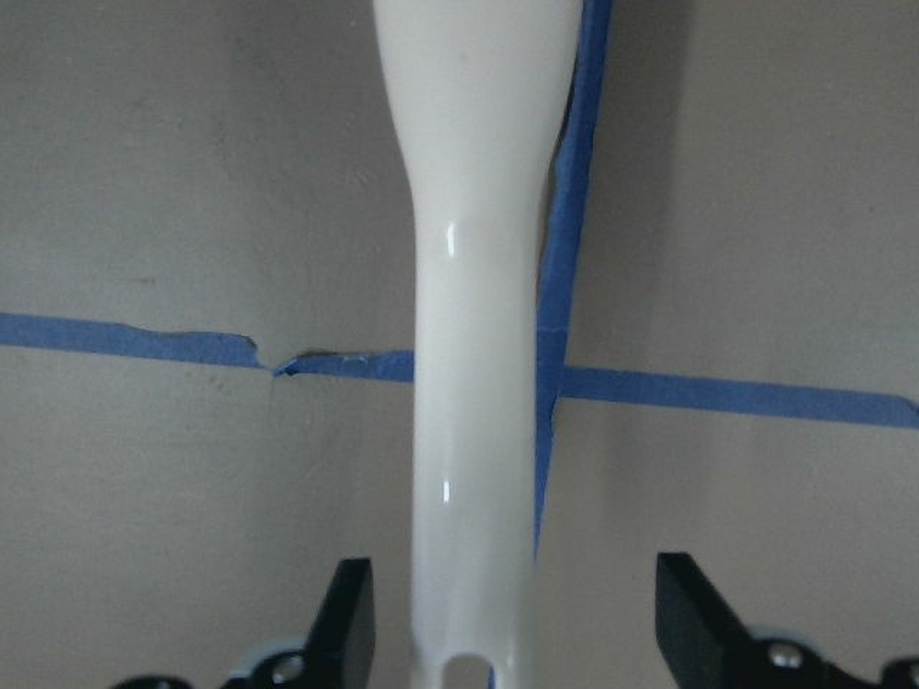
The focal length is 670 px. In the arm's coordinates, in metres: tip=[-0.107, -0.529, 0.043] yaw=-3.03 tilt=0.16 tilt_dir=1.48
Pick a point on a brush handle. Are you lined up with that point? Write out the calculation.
Brush handle: at (477, 71)
Going straight down, the gripper lands at: (512, 586)
Offset right in the image ≈ -0.006 m
Offset up in the image ≈ 0.113 m
Image right, in the arm's axes = (cos(yaw), sin(yaw)) = (cos(-3.03), sin(-3.03)) = (-0.994, -0.111)
Image up, in the arm's axes = (-sin(yaw), cos(yaw)) = (0.111, -0.994)
Move = offset right * image right + offset up * image up = -0.006 * (-0.994, -0.111) + 0.113 * (0.111, -0.994) = (0.019, -0.112) m
Target = tip + move = (-0.107, -0.529) + (0.019, -0.112) = (-0.088, -0.641) m
Length of the move = sqrt(0.019^2 + (-0.112)^2) = 0.114 m
Lined up (within 0.02 m)? 0.114 >= 0.02, so no
